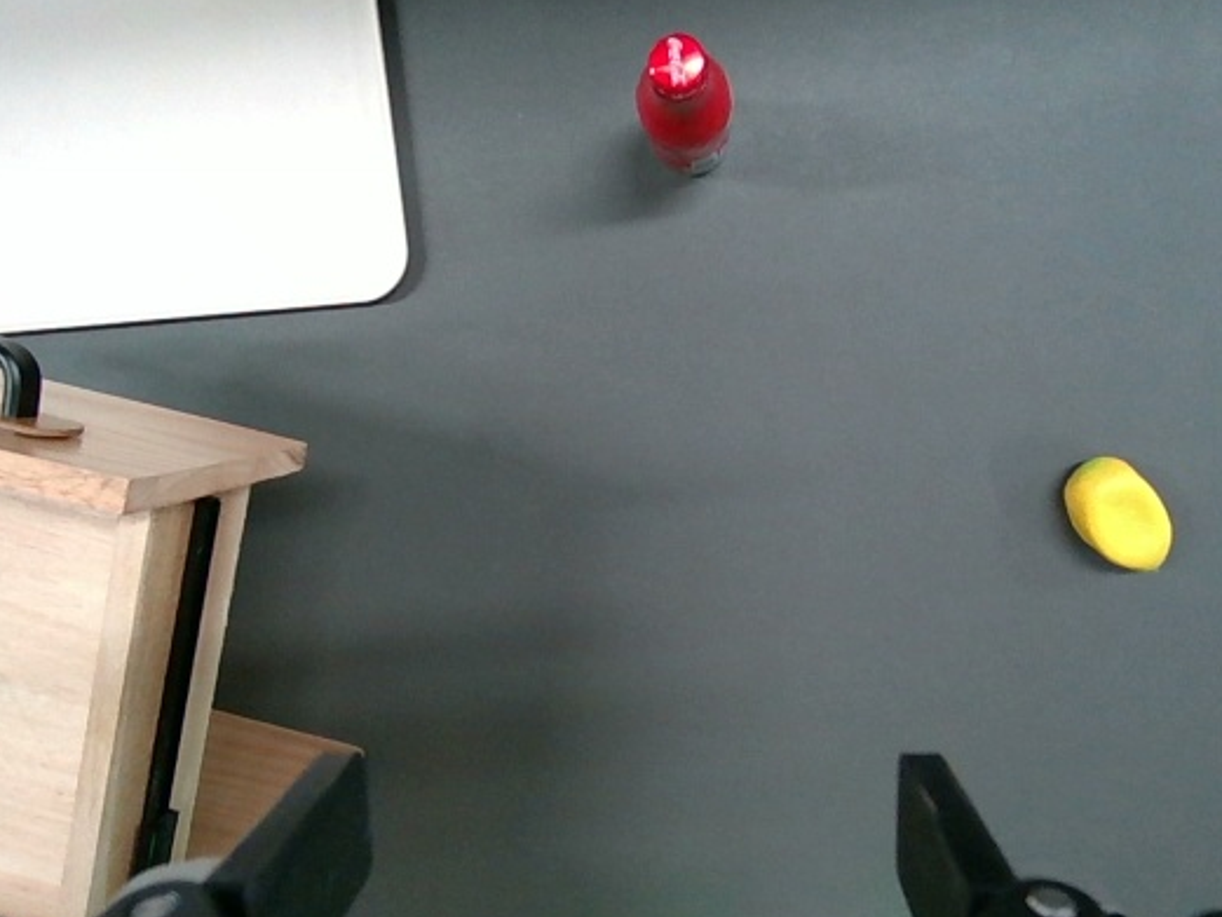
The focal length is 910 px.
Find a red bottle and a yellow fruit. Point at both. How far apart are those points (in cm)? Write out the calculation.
Red bottle: at (686, 104), depth: about 43.7 cm
Yellow fruit: at (1117, 512), depth: about 59.3 cm
Difference in the image plane: about 35.3 cm
Depth difference = 59.3 - 43.7 = 15.6 cm
Distance = sqrt(difference in the image plane^2 + depth difference^2) = sqrt(35.3^2 + 15.6^2) = 38.6 cm
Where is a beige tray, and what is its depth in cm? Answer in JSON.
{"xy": [141, 109], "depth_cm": 61.1}
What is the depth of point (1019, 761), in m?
0.665
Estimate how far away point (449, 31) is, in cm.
59.6
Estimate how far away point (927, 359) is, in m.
0.620
